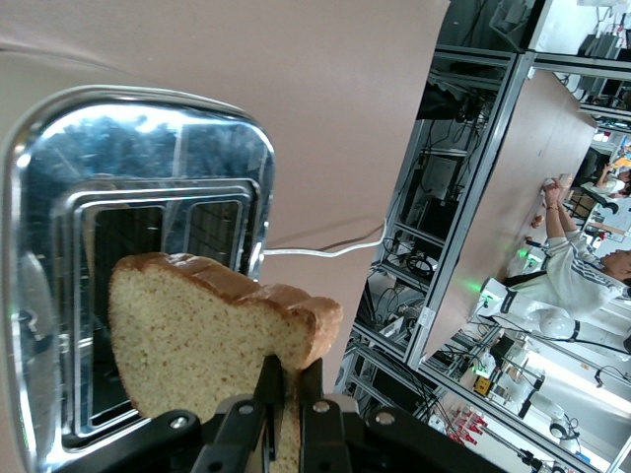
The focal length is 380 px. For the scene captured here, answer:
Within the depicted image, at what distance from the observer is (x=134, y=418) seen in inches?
9.75

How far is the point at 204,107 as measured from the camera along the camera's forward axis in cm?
20.6

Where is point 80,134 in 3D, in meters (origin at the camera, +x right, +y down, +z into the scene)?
(-0.102, -0.045, 0.162)

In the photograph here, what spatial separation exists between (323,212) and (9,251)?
498 millimetres

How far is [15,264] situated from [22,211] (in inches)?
0.98

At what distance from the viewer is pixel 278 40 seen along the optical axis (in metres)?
0.438

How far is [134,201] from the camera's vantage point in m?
0.191

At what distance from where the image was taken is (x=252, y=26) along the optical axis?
0.406m

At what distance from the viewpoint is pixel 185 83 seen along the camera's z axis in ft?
1.232

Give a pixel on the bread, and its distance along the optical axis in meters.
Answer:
(212,341), 0.170 meters

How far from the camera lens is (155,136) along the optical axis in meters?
0.186

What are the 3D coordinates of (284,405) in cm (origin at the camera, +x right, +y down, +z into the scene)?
(-1.3, 6.6, 15.0)

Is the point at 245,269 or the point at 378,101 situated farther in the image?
the point at 378,101

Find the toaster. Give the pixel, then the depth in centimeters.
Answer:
[149, 147], 18.6 centimeters

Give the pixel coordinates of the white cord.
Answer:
(328, 254)

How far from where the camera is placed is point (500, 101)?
1.392 m

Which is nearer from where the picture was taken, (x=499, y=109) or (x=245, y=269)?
(x=245, y=269)

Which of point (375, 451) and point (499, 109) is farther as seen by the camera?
point (499, 109)

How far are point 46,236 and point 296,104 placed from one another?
0.384 meters

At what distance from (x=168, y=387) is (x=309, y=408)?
114 mm
